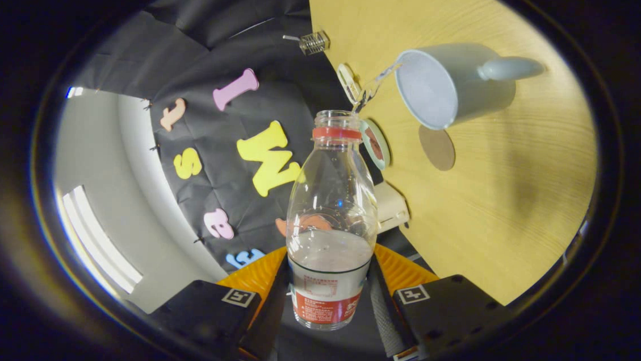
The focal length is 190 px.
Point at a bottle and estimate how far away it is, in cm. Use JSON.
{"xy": [332, 227], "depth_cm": 10.1}
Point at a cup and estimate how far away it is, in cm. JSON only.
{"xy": [455, 78], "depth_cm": 8.4}
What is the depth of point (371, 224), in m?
0.108
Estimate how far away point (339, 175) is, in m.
0.104
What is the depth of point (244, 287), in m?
0.079
